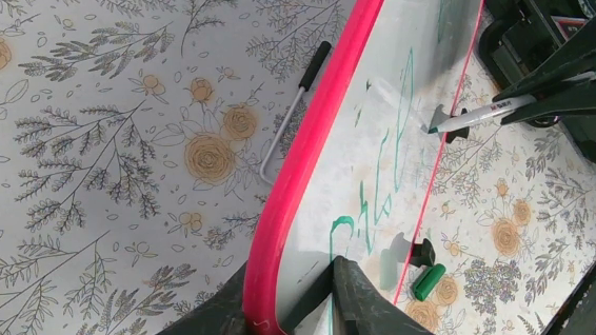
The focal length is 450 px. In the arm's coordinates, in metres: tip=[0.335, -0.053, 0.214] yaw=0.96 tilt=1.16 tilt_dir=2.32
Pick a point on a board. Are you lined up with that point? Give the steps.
Board: at (349, 195)
Where the gripper would land if lowered vertically: (303, 270)
Error right in the image ~ 0.007 m
Error up in the image ~ 0.021 m
Image right, in the arm's axes = (cos(yaw), sin(yaw)) = (cos(0.96), sin(0.96)) = (0.574, 0.819)
Image up, in the arm's axes = (-sin(yaw), cos(yaw)) = (-0.819, 0.574)
Move = error right * image right + error up * image up = 0.007 * (0.574, 0.819) + 0.021 * (-0.819, 0.574) = (-0.013, 0.018) m
Target = tip + move = (0.335, -0.053) + (-0.013, 0.018) = (0.322, -0.035) m
Length of the move = sqrt((-0.013)**2 + 0.018**2) = 0.022 m
Lined up (within 0.02 m)? 0.022 >= 0.02, so no
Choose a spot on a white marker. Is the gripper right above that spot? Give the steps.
White marker: at (503, 107)
Where the gripper would land if lowered vertically: (303, 270)
Error right in the image ~ 0.174 m
Error up in the image ~ 0.122 m
Image right, in the arm's axes = (cos(yaw), sin(yaw)) = (cos(0.96), sin(0.96)) = (0.574, 0.819)
Image up, in the arm's axes = (-sin(yaw), cos(yaw)) = (-0.819, 0.574)
Move = error right * image right + error up * image up = 0.174 * (0.574, 0.819) + 0.122 * (-0.819, 0.574) = (0.000, 0.213) m
Target = tip + move = (0.335, -0.053) + (0.000, 0.213) = (0.335, 0.160) m
Length of the move = sqrt(0.000**2 + 0.213**2) = 0.213 m
Lined up (within 0.02 m)? 0.213 >= 0.02, so no
